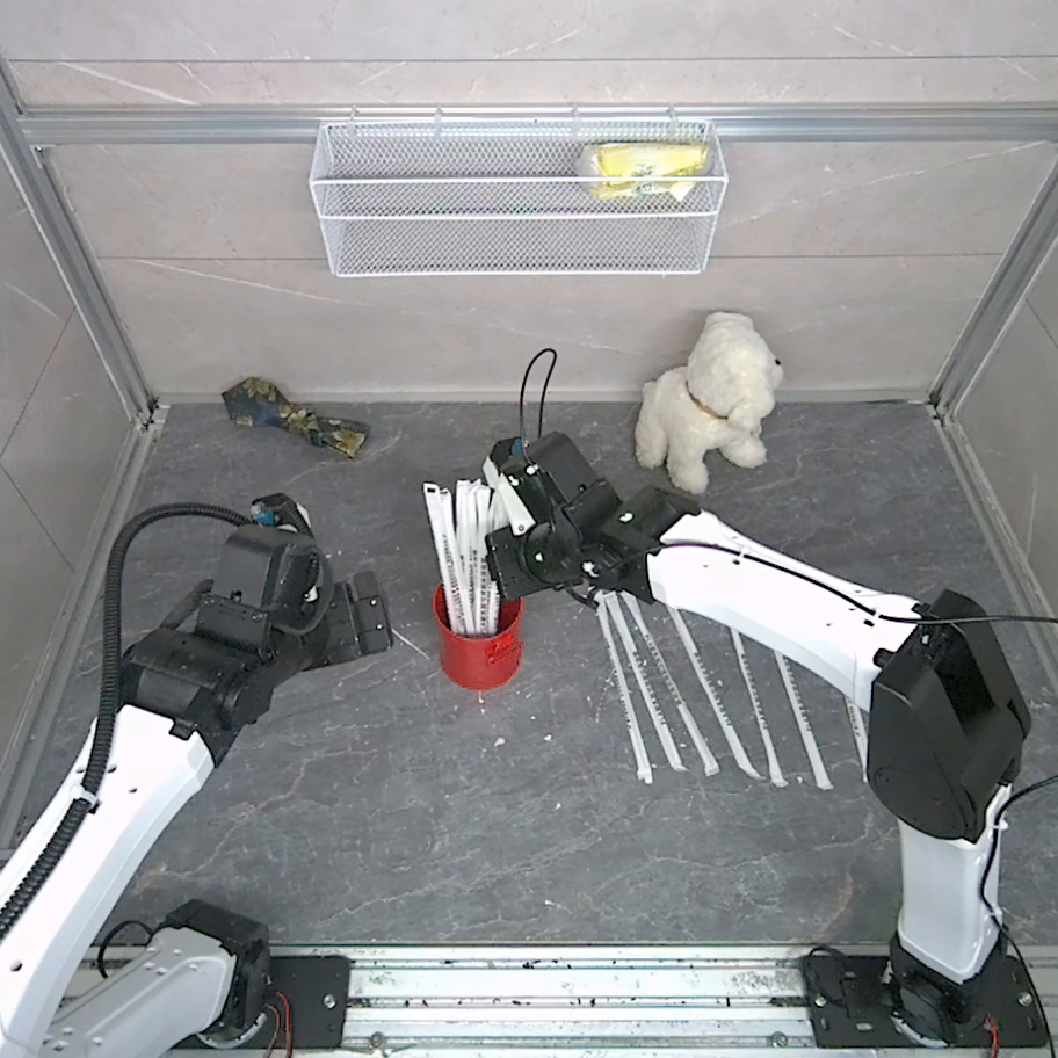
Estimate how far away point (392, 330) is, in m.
1.182
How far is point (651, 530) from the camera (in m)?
0.630
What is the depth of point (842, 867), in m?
0.829
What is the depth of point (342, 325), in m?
1.181
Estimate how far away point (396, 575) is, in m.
1.048
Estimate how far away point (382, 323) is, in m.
1.180
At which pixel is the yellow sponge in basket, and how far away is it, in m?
(623, 174), 0.867 m
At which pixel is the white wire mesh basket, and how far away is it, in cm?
(575, 188), 91.8 cm
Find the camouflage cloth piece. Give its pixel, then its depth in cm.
(258, 400), 117.9 cm
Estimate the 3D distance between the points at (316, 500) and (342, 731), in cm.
32.6
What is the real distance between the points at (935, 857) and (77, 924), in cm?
52.6
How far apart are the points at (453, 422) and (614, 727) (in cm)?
49.3
